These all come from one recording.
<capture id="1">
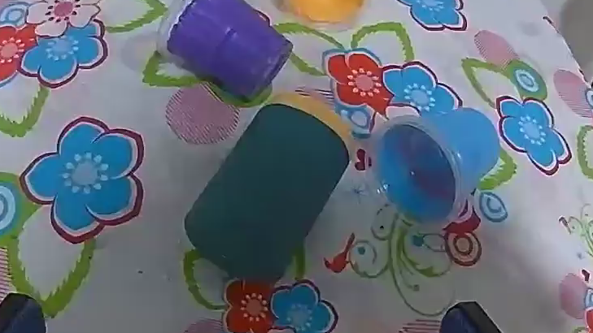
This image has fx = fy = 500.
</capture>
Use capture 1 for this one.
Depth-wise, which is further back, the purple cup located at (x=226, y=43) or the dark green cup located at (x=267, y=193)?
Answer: the purple cup
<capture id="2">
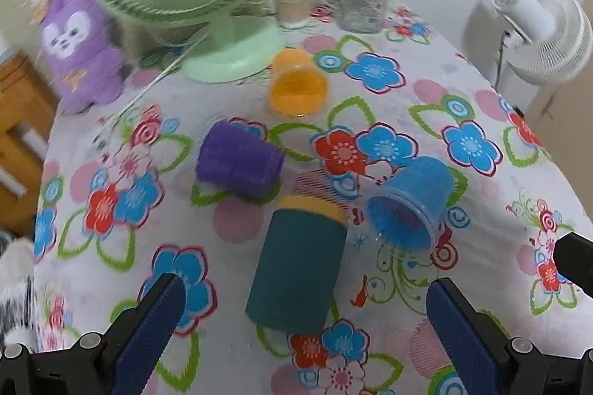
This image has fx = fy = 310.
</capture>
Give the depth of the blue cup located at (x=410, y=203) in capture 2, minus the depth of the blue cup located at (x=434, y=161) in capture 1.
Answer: -7.7 cm
